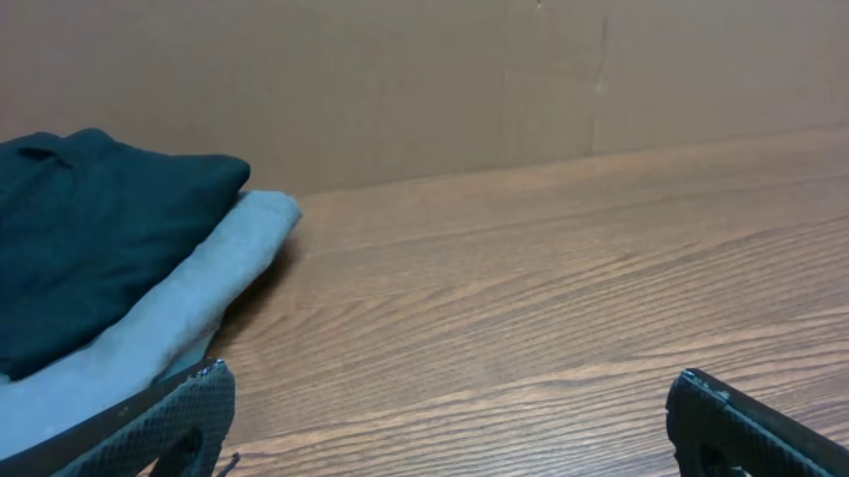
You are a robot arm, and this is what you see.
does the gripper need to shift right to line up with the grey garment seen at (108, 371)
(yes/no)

no

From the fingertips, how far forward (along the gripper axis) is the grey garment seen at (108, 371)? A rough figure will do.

13 centimetres

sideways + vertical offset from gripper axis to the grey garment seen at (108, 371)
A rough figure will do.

left: 20 centimetres, down: 12 centimetres

